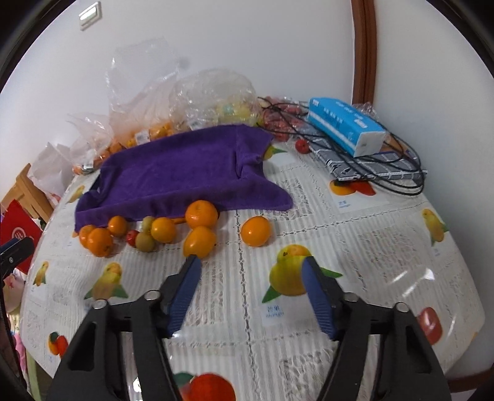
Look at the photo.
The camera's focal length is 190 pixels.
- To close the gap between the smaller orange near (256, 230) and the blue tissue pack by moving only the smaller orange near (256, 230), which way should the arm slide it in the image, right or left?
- right
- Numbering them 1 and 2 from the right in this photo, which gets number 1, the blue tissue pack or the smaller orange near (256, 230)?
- the blue tissue pack
